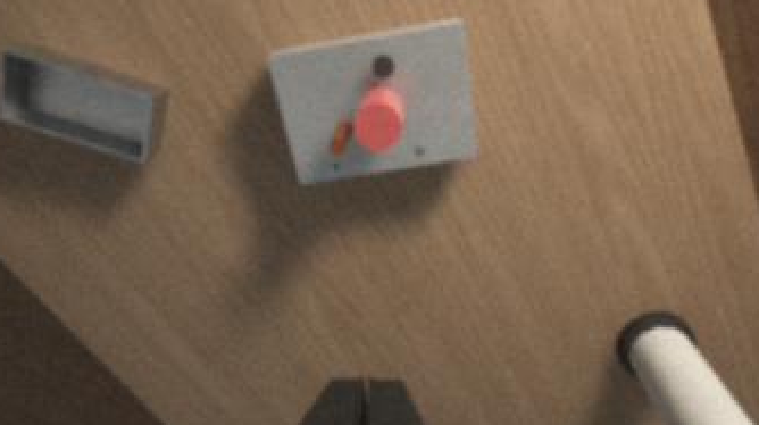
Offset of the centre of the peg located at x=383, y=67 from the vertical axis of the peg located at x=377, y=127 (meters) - 0.039 meters
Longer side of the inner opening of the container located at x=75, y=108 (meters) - 0.124 meters
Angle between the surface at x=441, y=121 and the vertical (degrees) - 90°
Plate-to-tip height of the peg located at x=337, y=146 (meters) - 0.059 meters
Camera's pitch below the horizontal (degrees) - 67°
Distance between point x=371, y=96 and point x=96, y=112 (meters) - 0.284 meters
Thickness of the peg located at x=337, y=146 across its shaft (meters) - 0.014 meters
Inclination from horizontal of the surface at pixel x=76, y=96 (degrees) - 0°
